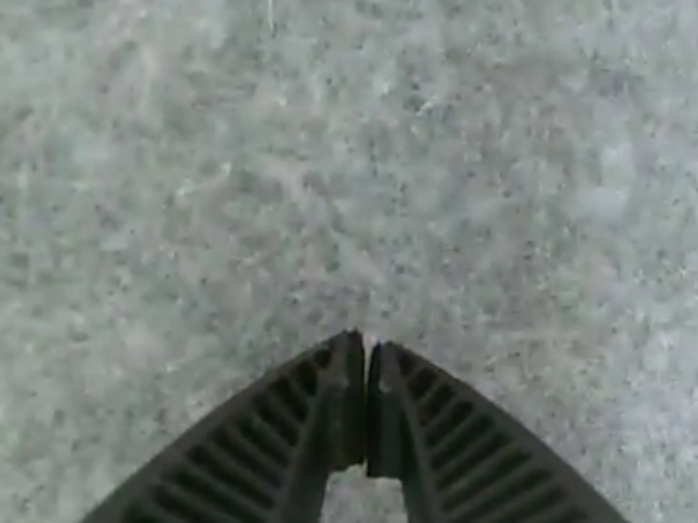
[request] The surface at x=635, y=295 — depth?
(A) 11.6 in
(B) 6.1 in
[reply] B
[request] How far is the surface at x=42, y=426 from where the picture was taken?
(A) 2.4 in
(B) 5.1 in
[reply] B
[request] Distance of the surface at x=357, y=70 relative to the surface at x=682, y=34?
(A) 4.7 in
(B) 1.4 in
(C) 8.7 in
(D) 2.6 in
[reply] D
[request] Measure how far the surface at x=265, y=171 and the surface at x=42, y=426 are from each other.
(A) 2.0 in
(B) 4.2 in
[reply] A
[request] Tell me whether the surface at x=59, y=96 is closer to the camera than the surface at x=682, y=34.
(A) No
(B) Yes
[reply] B
